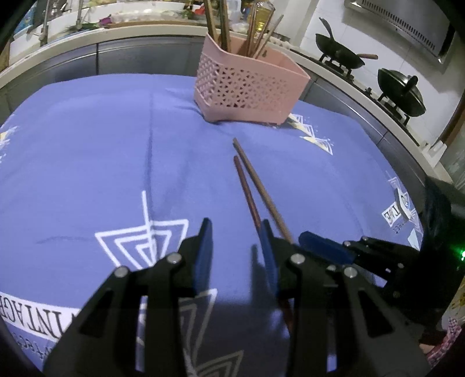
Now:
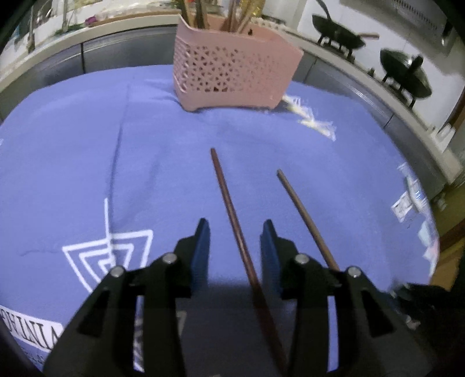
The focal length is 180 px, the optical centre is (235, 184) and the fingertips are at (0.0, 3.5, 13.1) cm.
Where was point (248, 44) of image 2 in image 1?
[265, 68]
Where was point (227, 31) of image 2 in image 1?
[248, 54]
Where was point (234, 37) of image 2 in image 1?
[255, 61]
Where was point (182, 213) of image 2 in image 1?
[211, 208]
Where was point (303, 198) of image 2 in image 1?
[309, 201]
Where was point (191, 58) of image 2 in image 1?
[219, 77]
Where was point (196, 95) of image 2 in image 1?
[218, 109]
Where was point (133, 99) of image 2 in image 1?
[157, 106]
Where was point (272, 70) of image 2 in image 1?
[283, 92]
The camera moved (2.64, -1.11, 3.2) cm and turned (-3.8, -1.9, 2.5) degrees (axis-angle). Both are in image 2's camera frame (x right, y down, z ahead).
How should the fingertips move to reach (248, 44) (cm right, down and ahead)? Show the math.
Match in image 1: (265, 68)
Lens distortion: too large to triangulate
Estimated depth ≈ 15.5 cm
Right of the camera ≈ 1.5 cm
Down from the camera ≈ -15.5 cm
From the fingertips = (right, down, depth) − fingertips = (1.5, -15.5, 15.5) − (0.0, 3.5, 13.1) = (1.5, -19.0, 2.4) cm
Is that point where the fingertips would close? no
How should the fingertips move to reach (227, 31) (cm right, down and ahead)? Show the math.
Match in image 1: (248, 54)
Lens distortion: too large to triangulate
Estimated depth ≈ 19.1 cm
Right of the camera ≈ -1.1 cm
Down from the camera ≈ -22.2 cm
From the fingertips = (right, down, depth) − fingertips = (-1.1, -22.2, 19.1) − (0.0, 3.5, 13.1) = (-1.1, -25.7, 6.0) cm
Is that point where the fingertips would close? no
